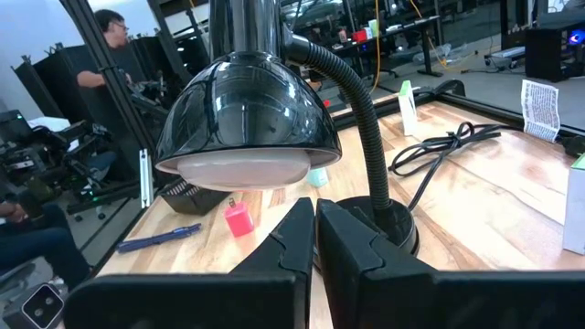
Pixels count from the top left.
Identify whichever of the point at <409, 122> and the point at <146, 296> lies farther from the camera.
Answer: the point at <409, 122>
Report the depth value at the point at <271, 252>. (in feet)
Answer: 0.2 ft
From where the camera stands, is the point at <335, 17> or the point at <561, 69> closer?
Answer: the point at <561, 69>
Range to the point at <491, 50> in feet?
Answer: 13.7 ft
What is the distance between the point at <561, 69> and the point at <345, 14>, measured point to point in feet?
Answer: 8.0 ft
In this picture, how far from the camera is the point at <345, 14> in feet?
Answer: 13.0 ft
